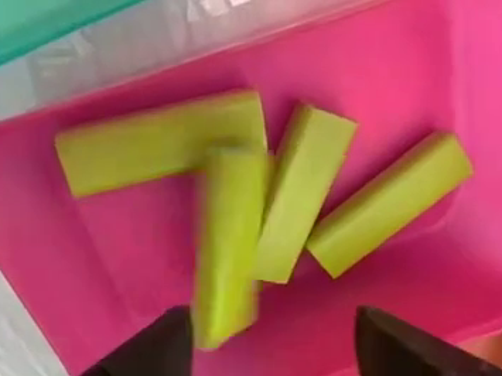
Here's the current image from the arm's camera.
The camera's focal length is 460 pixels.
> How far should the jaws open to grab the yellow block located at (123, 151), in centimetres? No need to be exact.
2 cm wide.
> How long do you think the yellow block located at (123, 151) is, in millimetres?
I'd say 75 mm.
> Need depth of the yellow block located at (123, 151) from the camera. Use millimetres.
168 mm.
